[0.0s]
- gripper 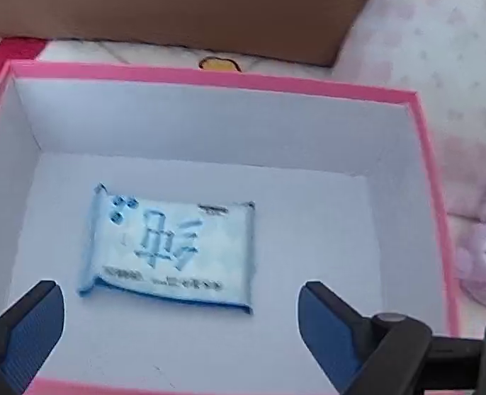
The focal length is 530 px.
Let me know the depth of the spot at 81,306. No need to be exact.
~35 cm
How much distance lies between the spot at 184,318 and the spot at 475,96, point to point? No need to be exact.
~27 cm
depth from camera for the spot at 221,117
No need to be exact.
~37 cm
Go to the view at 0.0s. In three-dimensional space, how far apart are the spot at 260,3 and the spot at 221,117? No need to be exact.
~12 cm
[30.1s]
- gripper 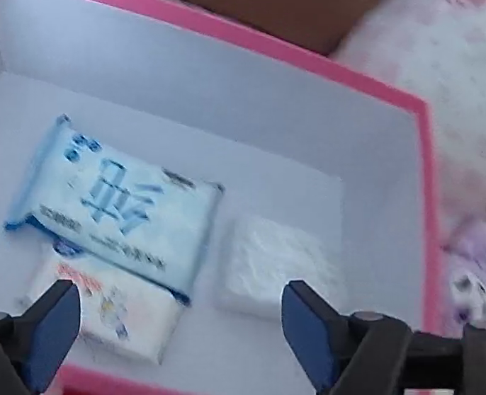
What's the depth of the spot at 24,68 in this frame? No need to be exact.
~34 cm
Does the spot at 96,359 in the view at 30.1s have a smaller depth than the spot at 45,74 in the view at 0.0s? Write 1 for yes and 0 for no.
1
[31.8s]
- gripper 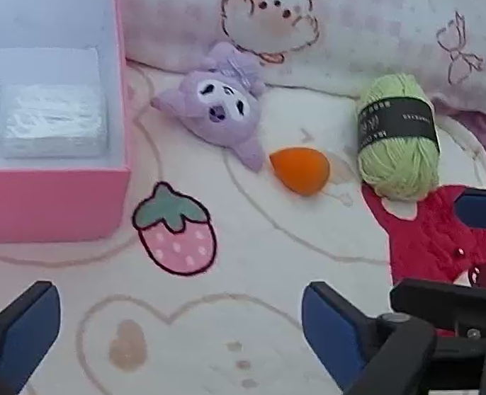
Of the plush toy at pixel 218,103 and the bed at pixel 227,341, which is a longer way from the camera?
the plush toy
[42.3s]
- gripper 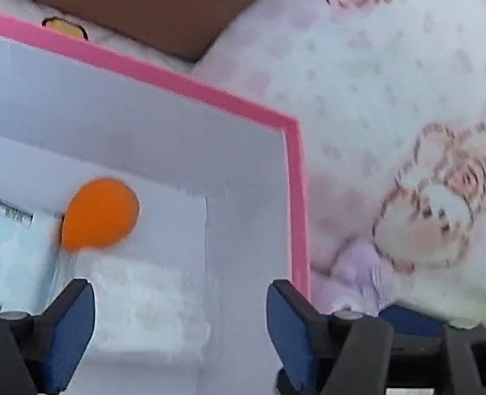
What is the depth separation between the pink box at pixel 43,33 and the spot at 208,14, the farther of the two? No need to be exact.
~13 cm
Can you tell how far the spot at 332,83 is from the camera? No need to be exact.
~33 cm
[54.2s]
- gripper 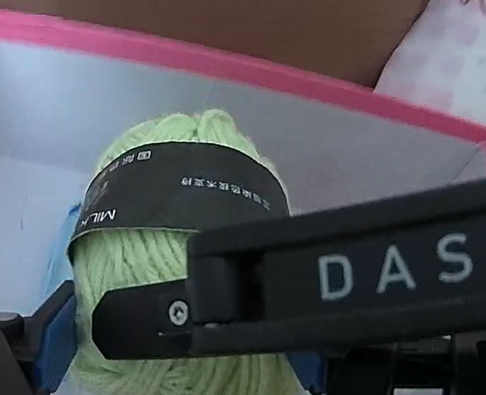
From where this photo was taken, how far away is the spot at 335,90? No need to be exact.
~25 cm
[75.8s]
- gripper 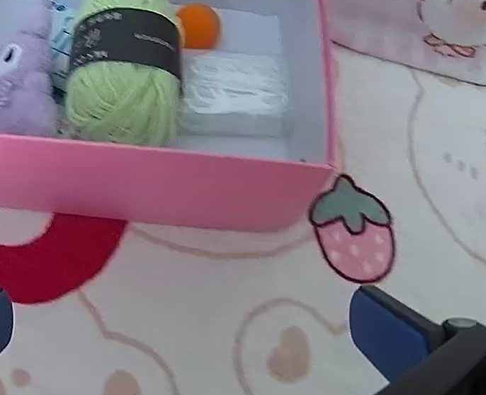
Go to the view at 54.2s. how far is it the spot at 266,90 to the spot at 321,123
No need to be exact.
~4 cm
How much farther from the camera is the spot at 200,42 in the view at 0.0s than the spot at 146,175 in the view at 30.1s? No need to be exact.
13 cm
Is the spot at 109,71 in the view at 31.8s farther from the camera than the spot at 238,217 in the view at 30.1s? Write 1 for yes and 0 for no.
1
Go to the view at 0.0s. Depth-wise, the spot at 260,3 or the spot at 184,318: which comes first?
the spot at 184,318
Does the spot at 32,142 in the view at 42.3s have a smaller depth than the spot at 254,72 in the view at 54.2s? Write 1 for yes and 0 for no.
0
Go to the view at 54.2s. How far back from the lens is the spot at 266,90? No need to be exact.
~25 cm
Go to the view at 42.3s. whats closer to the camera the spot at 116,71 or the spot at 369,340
the spot at 369,340
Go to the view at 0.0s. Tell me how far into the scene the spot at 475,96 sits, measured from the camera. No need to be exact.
~37 cm
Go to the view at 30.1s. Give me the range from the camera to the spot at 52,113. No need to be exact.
~34 cm
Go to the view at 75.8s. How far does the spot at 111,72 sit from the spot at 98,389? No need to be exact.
~19 cm
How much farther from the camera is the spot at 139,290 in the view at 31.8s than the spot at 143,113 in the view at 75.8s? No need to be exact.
7 cm
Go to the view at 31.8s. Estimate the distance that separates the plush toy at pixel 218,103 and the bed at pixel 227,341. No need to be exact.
~19 cm
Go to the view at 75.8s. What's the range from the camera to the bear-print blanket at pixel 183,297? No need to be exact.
~33 cm
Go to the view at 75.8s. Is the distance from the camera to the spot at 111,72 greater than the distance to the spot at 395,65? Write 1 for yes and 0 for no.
0
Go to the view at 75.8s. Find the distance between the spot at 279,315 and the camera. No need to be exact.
~34 cm
